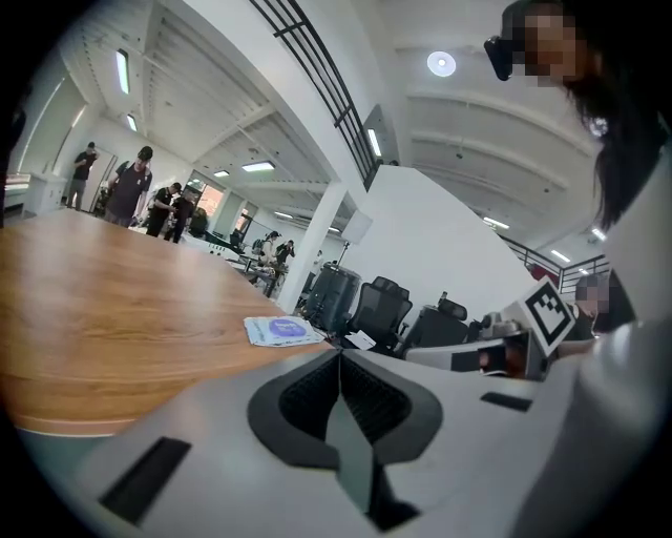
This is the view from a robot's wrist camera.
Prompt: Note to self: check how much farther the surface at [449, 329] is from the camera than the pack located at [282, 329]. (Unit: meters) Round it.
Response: around 1.1 metres

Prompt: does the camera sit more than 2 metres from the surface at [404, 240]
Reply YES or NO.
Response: YES

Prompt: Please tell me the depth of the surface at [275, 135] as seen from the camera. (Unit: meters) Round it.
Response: around 2.1 metres

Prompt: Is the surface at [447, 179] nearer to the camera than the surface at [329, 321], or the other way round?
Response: the surface at [329, 321]

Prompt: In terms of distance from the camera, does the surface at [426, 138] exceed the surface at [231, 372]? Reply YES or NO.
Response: YES

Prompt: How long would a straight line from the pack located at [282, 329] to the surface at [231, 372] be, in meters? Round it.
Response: around 0.2 metres

